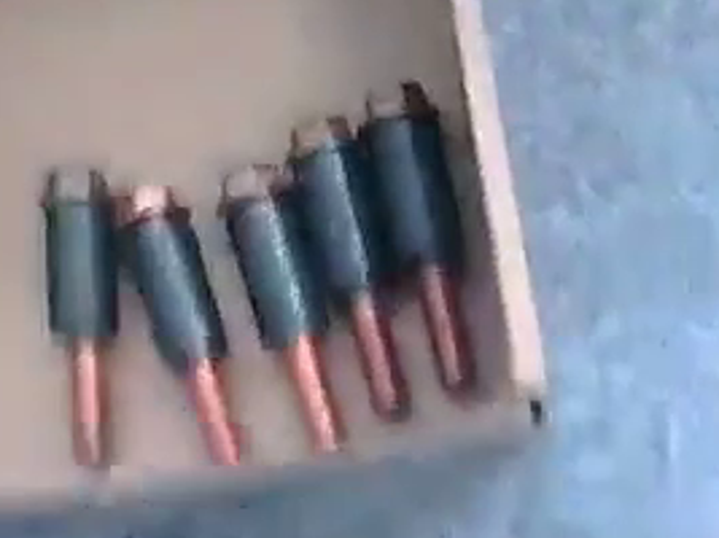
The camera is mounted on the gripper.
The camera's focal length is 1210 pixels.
Operator: What's the depth to the spot at pixel (x=316, y=490)?
a: 76 mm
b: 152 mm
c: 38 mm
d: 304 mm
Robot: d
Operator: How far is the spot at pixel (x=224, y=361) from me, looking through this camera?
a: 1067 mm
b: 316 mm
c: 581 mm
Robot: b
Operator: How far does the spot at pixel (x=650, y=100) lie from the point of view of this shot?
a: 79 mm
b: 41 mm
c: 305 mm
d: 156 mm
Robot: c
Operator: Estimate the real-world distance between the spot at pixel (x=650, y=100) and the spot at pixel (x=224, y=361).
a: 583 mm
b: 126 mm
c: 271 mm
Robot: b
